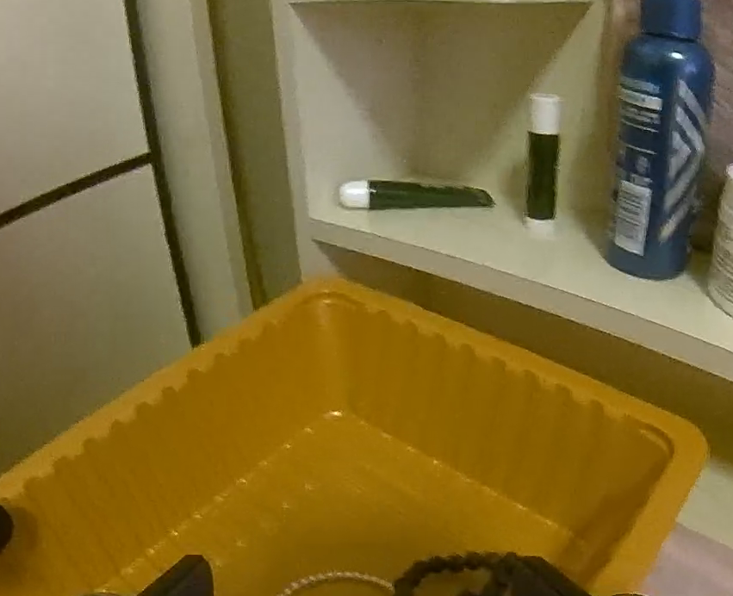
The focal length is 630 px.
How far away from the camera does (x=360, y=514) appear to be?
0.934 ft

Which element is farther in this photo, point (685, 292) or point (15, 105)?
point (15, 105)

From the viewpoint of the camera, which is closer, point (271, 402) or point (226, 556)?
point (226, 556)

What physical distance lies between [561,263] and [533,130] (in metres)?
0.068

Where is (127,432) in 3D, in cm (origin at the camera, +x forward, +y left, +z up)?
(25.3, 9.9, -5.4)

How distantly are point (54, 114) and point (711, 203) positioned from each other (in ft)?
1.425

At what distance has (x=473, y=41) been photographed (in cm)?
35.7

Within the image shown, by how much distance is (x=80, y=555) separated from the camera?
9.46 inches

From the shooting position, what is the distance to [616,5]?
0.933 ft

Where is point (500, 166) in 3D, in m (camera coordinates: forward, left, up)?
(0.379, -0.079, 0.080)

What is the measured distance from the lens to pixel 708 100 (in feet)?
0.806

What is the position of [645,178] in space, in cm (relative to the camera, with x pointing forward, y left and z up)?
(26.4, -12.1, 5.5)

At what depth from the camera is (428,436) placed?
12.28 inches

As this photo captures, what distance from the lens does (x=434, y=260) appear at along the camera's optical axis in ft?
1.036

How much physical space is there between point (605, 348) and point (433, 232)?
12.4 cm

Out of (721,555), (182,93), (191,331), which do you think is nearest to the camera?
(721,555)

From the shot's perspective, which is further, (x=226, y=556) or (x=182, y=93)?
(x=182, y=93)

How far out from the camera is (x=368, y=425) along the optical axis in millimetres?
335

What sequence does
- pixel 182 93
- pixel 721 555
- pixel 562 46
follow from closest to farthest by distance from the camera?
pixel 721 555
pixel 562 46
pixel 182 93

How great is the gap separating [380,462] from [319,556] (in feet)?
0.206

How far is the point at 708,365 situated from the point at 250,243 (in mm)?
405

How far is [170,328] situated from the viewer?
57.8 cm

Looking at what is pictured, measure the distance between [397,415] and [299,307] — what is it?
0.238 feet
